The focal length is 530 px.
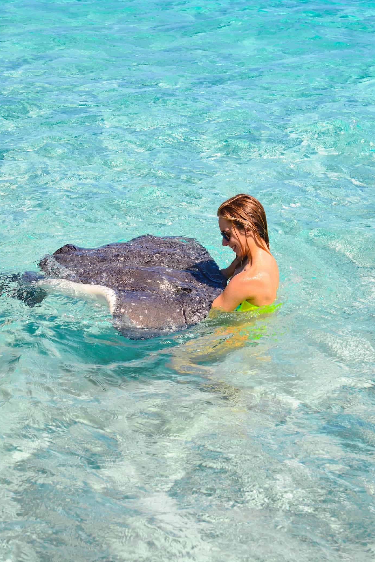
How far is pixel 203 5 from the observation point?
18.5m

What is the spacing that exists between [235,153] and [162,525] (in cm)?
723

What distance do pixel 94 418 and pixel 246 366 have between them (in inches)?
51.7

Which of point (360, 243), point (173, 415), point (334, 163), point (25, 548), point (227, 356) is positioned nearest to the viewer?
point (25, 548)

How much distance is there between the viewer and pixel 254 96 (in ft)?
37.4

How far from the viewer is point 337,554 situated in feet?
8.60

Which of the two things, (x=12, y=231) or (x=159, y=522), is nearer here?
(x=159, y=522)

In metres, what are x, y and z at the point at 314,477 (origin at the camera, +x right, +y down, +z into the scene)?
(0.75, 1.15, 3.12)

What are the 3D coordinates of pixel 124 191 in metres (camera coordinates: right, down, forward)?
(-0.92, -1.30, 7.73)

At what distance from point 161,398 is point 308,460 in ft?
3.67

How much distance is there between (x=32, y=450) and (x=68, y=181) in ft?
17.9

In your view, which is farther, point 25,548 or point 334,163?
point 334,163

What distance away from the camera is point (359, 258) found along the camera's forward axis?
245 inches

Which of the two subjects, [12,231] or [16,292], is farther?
[12,231]

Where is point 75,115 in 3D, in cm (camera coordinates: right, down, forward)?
(-213, -315, 1017)

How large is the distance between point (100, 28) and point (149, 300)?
1358cm

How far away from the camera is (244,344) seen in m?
4.50

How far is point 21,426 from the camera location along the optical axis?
3.43 m

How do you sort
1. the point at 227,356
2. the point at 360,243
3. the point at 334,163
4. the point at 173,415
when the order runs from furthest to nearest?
the point at 334,163, the point at 360,243, the point at 227,356, the point at 173,415

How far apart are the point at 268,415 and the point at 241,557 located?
1.18 m

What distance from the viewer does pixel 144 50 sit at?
46.5ft

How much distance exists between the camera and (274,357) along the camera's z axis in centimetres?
438

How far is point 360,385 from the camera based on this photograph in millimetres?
3985
